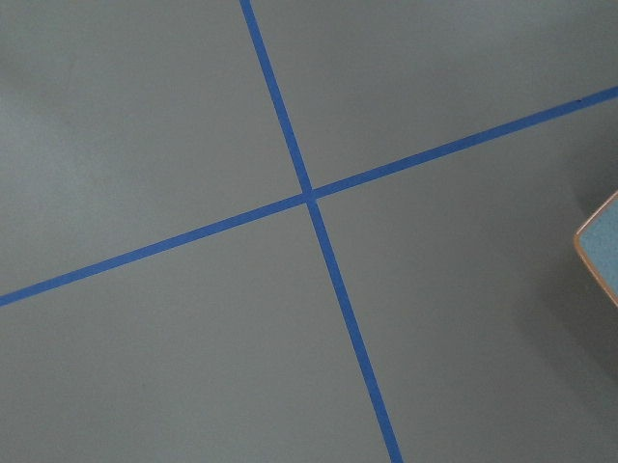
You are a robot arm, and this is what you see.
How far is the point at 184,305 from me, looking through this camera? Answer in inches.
It's roughly 17.0 in from the lens.

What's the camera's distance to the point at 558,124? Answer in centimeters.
41.6 cm.

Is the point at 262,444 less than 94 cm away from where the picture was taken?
Yes.

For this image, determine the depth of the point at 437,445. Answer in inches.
Roughly 15.5 in from the viewpoint.

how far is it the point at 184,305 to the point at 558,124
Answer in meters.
~0.391 m

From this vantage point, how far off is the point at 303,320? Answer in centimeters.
It's 41.9 cm away.

